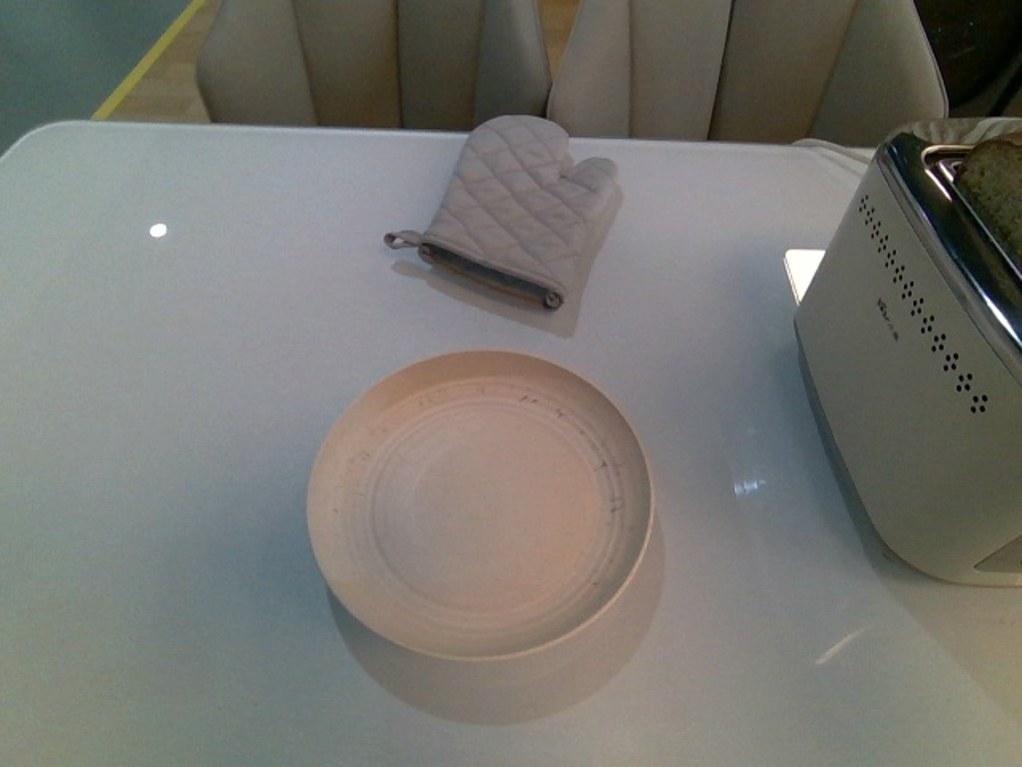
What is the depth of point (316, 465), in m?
0.43
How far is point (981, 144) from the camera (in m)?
0.35
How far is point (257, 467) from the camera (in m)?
0.46
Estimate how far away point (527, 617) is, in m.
0.38
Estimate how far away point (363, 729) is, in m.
0.36
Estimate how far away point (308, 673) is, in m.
0.38
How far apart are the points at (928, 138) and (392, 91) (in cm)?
77.1
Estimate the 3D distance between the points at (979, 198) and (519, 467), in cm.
32.2
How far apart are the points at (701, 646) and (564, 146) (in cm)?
52.0
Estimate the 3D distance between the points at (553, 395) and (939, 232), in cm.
26.7
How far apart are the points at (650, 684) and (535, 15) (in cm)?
77.2
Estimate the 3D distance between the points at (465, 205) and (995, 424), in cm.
45.8
